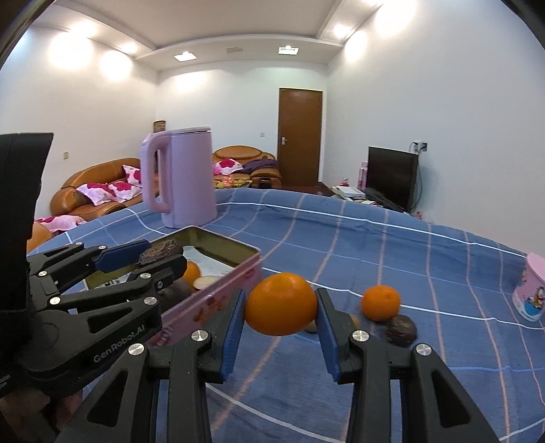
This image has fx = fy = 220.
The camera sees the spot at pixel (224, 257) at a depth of 317 mm.
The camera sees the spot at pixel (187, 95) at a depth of 3719 mm.
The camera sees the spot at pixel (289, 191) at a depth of 489 mm.
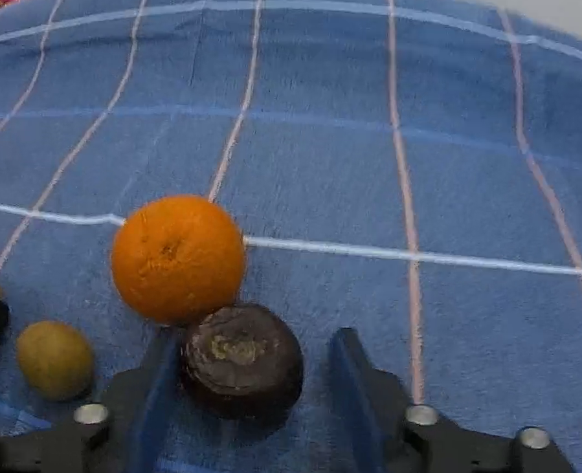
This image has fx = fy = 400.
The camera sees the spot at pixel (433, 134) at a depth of 217 mm.
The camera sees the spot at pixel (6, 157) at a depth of 197 mm.
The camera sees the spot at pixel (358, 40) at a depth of 231 mm.
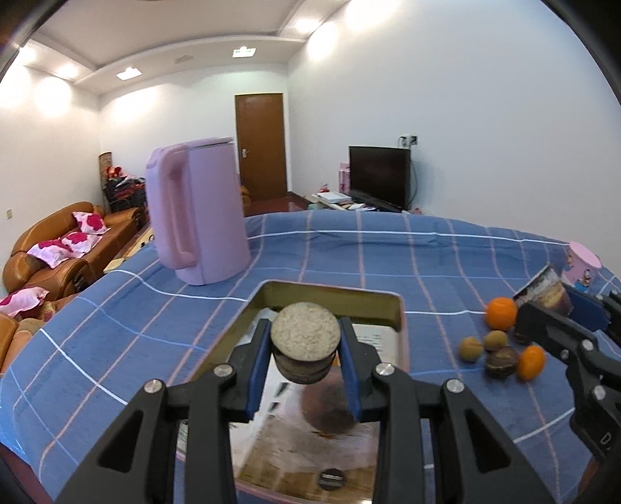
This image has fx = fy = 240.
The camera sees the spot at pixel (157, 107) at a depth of 2818 mm.
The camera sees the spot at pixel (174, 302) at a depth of 300 mm.
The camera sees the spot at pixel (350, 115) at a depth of 2075 mm.
